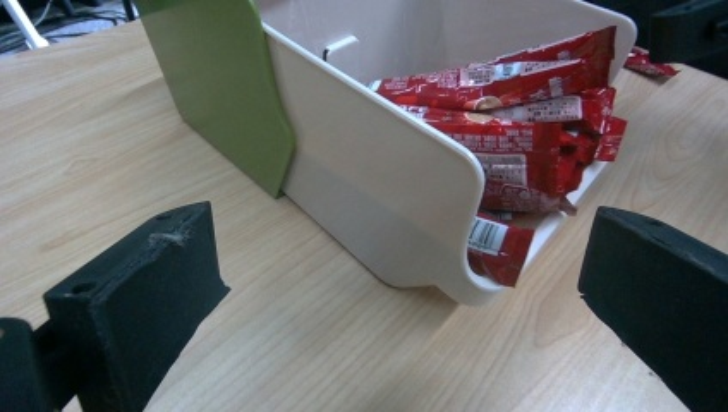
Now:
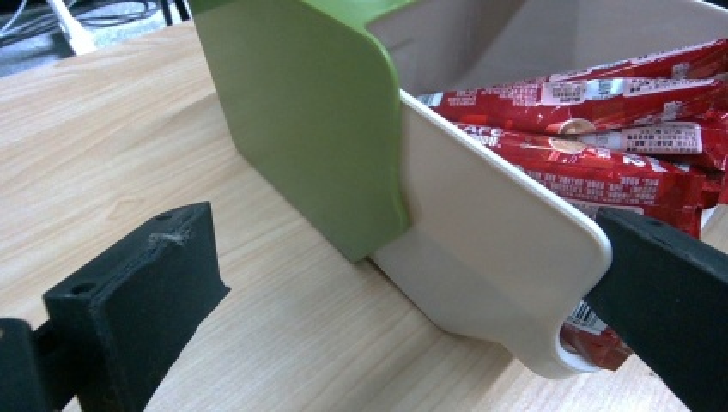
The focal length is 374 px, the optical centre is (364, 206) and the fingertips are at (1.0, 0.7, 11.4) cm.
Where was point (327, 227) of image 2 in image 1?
[253, 171]
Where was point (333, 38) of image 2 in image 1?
out of view
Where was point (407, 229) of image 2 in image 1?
[297, 151]
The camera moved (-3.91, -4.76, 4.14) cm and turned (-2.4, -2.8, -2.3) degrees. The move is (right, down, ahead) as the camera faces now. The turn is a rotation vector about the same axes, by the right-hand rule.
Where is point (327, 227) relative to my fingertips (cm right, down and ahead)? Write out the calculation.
In image 1: (253, 171)
Lens distortion: small
Without the rotation = (253, 171) rotated by (2.4, 2.8, 2.3) degrees = (274, 152)
Parallax in y = 152 − 227 = -75 px
Pixels from centre = 152 − 206 = -54 px
Depth = (focal length × move down − pixels from centre × move ahead) / parallax = (374 × (-4.76) − (-54) × 4.14) / (-75) = (-1780.24 − (-223.56)) / (-75) = -1556.68 / (-75) = 20.8 cm
Right of the camera = (x − centre x) × depth / focal length = (327 − 364) × 20.8 / 374 = -2.1 cm
Down from the camera = (y − centre y) × depth / focal length = (227 − 206) × 20.8 / 374 = 1.2 cm
From the fingertips = (right, down, depth) − fingertips = (-2.1, 1.2, 20.8) − (1.0, 0.7, 11.4) = (-3.1, 0.5, 9.4) cm
Between the fingers? no
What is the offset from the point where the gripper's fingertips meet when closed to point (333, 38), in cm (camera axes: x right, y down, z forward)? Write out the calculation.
In image 1: out of view, so can't triangulate
Estimated depth ≈ 11.0 cm
Right of the camera = (x − centre x) × depth / focal length = (333 − 364) × 11.0 / 374 = -0.9 cm
Down from the camera = (y − centre y) × depth / focal length = (38 − 206) × 11.0 / 374 = -4.9 cm
From the fingertips = (right, down, depth) − fingertips = (-0.9, -4.9, 11.0) − (1.0, 0.7, 11.4) = (-1.9, -5.6, -0.4) cm
Between the fingers? no
